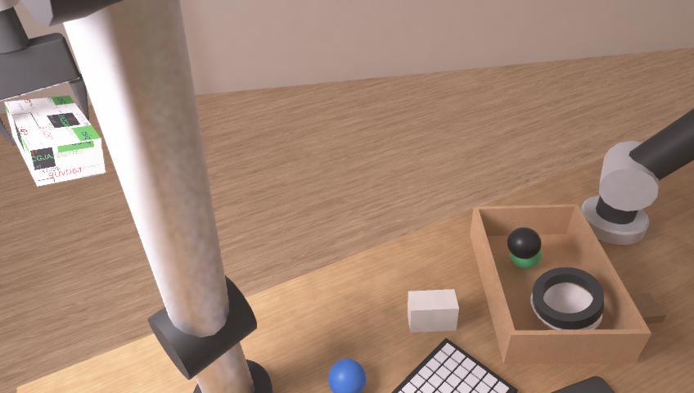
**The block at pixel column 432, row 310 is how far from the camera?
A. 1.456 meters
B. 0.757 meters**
B. 0.757 meters

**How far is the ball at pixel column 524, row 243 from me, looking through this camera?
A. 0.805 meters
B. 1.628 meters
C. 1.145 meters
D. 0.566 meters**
A. 0.805 meters

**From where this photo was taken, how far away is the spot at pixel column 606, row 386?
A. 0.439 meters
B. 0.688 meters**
B. 0.688 meters

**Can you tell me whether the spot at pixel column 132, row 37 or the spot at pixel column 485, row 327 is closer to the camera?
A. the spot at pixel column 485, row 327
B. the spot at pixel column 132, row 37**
B. the spot at pixel column 132, row 37

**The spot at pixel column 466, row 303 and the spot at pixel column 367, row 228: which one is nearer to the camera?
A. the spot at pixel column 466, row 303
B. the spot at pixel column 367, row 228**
A. the spot at pixel column 466, row 303

